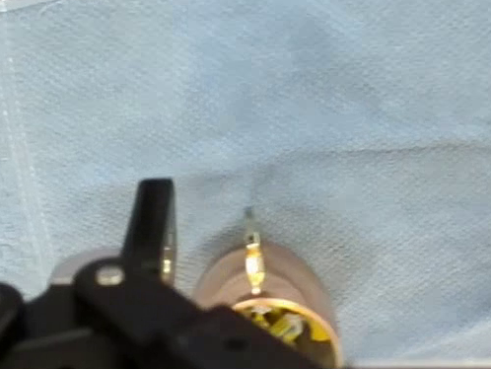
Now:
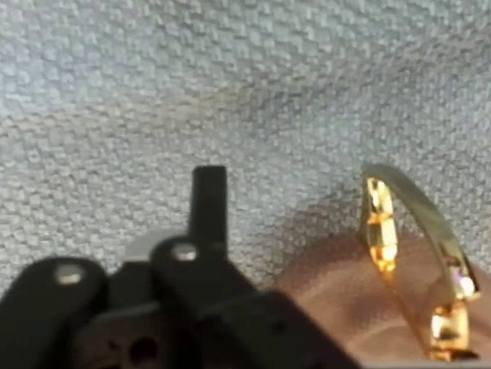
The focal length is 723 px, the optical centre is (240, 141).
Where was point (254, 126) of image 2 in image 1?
[200, 193]
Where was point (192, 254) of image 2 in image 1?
on the gripper
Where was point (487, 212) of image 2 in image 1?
[317, 238]
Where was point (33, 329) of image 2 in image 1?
on the gripper
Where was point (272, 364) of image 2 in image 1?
on the gripper
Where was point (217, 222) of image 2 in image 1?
on the gripper
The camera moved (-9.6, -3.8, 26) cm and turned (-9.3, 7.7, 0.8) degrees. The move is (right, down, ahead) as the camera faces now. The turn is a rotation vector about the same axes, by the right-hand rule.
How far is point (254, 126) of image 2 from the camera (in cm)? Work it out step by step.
In image 1: (200, 193)
Lens distortion: small
Corrected for the turn = (200, 193) rotated by (9.3, -7.7, -0.8) degrees = (101, 76)
Disparity in x = 101 − 254 = -153 px
Pixels from centre = 101 − 240 = -139 px
Depth = (focal length × move right − pixels from centre × move ahead) ÷ disparity = (723 × (-9.6) − (-139) × 26) ÷ (-153) = (-6940.8 − (-3614)) ÷ (-153) = -3326.8 ÷ (-153) = 21.7 cm
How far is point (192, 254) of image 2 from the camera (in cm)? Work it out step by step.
In image 1: it moves with the camera, so can't triangulate
Depth ≈ 12.3 cm
